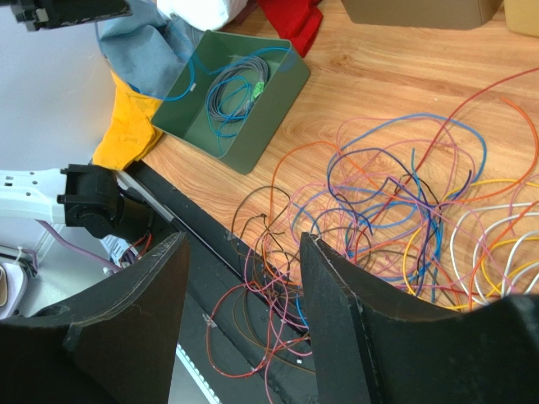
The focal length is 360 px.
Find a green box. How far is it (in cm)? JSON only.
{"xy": [182, 118], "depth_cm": 62.4}
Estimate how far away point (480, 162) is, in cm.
33.7
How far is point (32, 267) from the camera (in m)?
0.78
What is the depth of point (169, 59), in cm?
61.4
